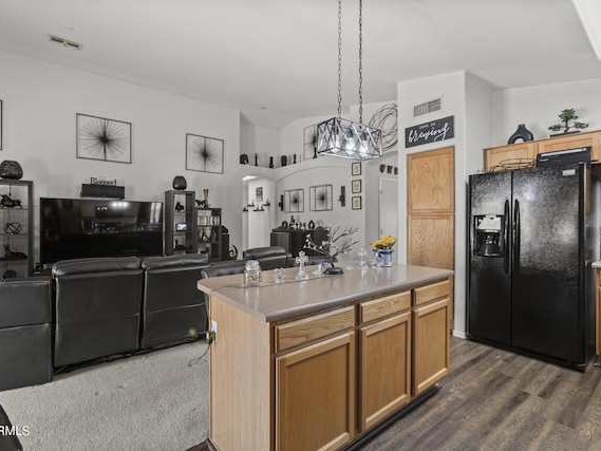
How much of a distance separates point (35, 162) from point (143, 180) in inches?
61.5

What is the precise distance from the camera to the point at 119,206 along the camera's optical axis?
5.47m

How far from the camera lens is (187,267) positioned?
10.5 ft

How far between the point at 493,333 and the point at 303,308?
2.85m

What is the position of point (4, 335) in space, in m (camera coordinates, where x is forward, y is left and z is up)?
(2.39, 2.19, -0.81)

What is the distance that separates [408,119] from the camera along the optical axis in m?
4.38

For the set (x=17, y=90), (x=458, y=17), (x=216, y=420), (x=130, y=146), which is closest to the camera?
(x=216, y=420)

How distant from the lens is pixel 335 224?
703 centimetres

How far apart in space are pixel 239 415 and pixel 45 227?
482 cm

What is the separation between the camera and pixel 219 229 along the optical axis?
651 centimetres

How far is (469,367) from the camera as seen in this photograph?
3.03m

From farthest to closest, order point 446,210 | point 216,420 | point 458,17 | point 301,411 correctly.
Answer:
point 446,210 → point 458,17 → point 216,420 → point 301,411

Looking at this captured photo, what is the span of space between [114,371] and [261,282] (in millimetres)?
1770

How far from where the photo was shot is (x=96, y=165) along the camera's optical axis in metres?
5.49

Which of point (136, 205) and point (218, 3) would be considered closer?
point (218, 3)

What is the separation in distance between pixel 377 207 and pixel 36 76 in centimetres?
611

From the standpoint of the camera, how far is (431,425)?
7.09 ft

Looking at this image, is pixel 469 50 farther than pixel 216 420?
Yes

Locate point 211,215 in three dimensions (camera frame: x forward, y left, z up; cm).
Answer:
(663, 180, 19)

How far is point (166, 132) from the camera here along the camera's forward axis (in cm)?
627

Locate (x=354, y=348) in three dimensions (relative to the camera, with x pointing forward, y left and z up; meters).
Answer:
(1.84, -0.30, -0.68)

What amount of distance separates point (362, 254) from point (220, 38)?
9.81ft
